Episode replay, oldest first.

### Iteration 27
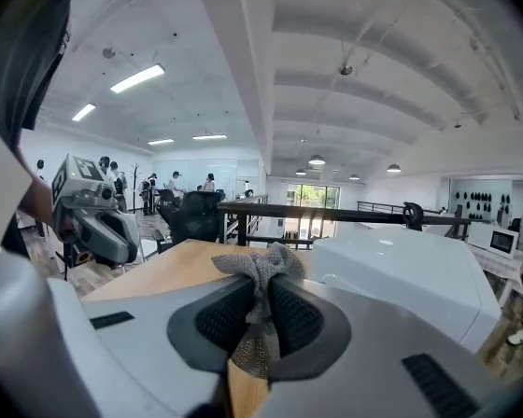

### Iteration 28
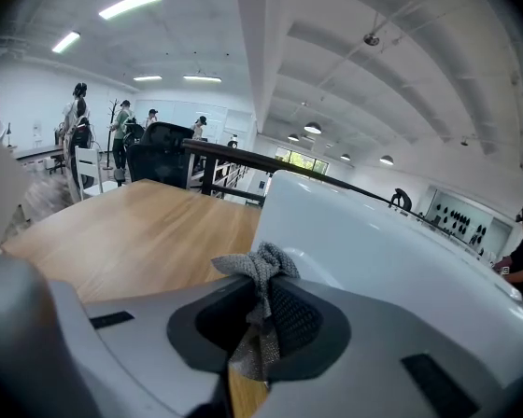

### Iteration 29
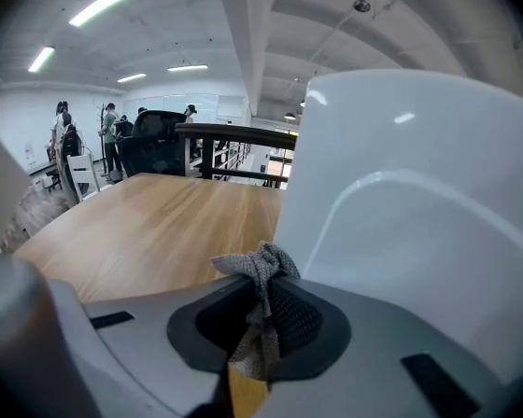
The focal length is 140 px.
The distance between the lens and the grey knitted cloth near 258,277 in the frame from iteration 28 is 0.1 m.
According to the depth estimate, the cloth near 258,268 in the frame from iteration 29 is 0.1 m from the camera.
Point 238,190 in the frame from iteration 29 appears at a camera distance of 0.6 m.
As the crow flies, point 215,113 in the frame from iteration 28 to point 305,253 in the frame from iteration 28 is 5.5 m.
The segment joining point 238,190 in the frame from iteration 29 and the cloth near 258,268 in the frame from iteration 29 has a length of 0.5 m.
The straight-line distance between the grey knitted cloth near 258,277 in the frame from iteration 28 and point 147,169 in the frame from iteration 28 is 1.0 m.
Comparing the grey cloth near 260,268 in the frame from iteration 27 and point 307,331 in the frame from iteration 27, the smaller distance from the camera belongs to point 307,331 in the frame from iteration 27.
